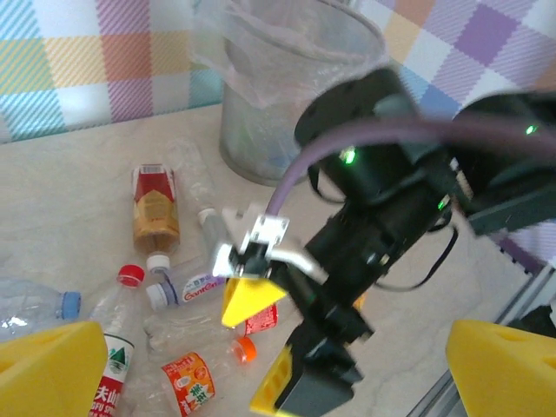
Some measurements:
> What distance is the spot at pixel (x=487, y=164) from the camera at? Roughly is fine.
Approximately 20 cm.
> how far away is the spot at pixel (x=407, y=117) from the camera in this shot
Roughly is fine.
Approximately 18 cm.
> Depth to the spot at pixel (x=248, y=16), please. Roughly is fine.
Approximately 48 cm.
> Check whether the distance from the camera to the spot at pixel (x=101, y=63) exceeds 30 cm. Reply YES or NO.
YES.
